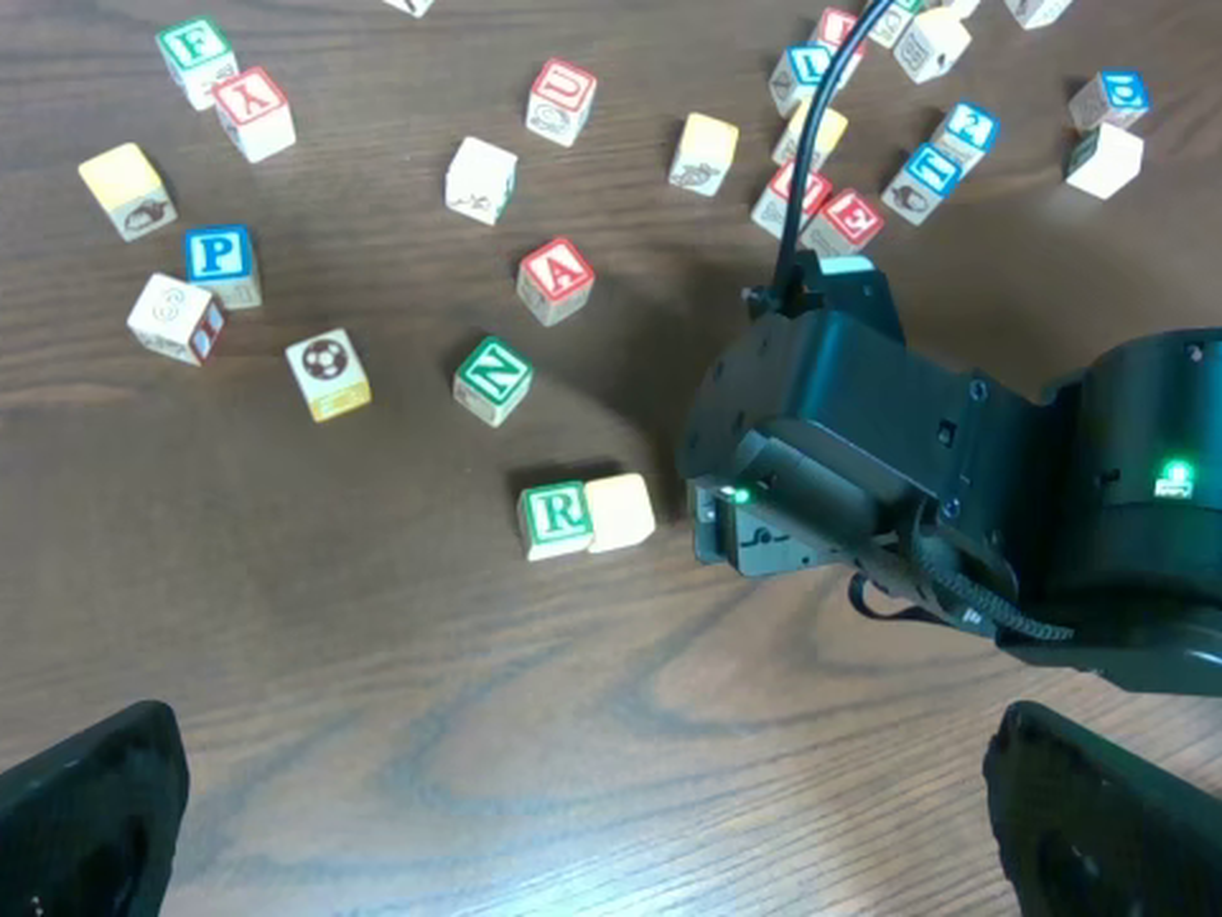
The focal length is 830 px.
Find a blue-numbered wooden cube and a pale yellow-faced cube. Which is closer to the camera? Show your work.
Blue-numbered wooden cube: at (220, 250), depth ≈ 40.4 cm
Pale yellow-faced cube: at (706, 151), depth ≈ 47.2 cm
Depths: 40.4 < 47.2
Answer: blue-numbered wooden cube
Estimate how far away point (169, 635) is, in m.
0.376
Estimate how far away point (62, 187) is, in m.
0.430
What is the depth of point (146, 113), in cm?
45.1
